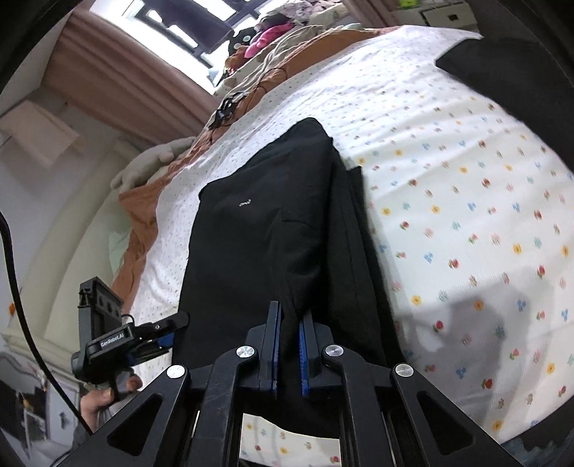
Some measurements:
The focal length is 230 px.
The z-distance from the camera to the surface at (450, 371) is 8.6 centimeters.
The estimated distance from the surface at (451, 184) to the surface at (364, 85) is 30.0 centimeters.
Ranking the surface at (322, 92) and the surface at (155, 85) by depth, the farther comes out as the surface at (155, 85).
